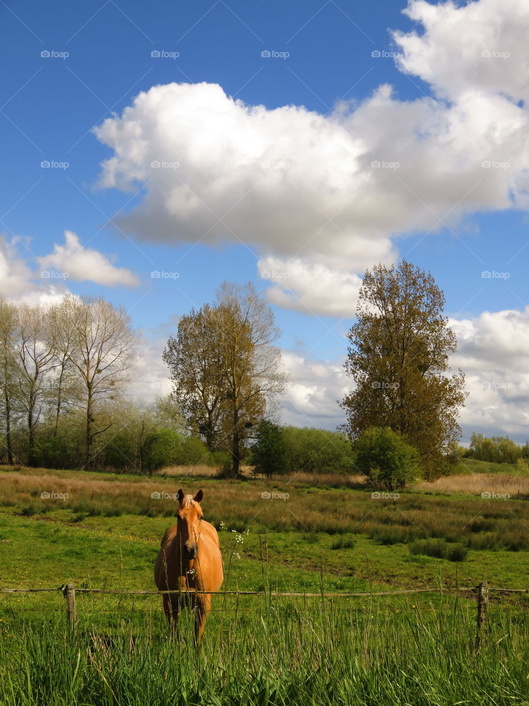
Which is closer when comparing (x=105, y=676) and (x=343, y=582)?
(x=105, y=676)

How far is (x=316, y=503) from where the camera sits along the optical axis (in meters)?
24.1

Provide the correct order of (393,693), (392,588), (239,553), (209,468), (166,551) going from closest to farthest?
(393,693), (166,551), (392,588), (239,553), (209,468)

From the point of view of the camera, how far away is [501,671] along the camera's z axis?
418cm

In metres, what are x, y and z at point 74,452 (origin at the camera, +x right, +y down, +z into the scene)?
(-16.99, 8.88, 48.22)

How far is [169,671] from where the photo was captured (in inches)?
168

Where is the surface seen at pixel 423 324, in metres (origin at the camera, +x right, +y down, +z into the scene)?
(10.68, -1.91, 36.31)

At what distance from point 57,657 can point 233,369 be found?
36835mm

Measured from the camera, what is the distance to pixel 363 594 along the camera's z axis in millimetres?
5559

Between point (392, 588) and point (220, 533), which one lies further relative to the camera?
point (220, 533)

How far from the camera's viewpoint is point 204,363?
43375 millimetres

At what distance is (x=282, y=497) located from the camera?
86.7ft

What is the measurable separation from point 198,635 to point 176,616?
2.55 meters

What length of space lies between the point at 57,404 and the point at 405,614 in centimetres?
4639

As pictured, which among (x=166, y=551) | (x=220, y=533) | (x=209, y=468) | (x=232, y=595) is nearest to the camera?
(x=166, y=551)

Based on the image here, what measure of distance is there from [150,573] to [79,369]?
121 feet

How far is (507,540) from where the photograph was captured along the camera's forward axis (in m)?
16.8

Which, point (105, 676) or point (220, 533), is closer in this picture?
point (105, 676)

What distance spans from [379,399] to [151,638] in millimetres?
31900

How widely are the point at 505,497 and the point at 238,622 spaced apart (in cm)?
2646

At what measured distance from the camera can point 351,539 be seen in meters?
16.8

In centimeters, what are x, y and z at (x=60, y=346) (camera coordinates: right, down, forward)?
(-1766, -60, 4688)

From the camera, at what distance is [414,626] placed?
539cm
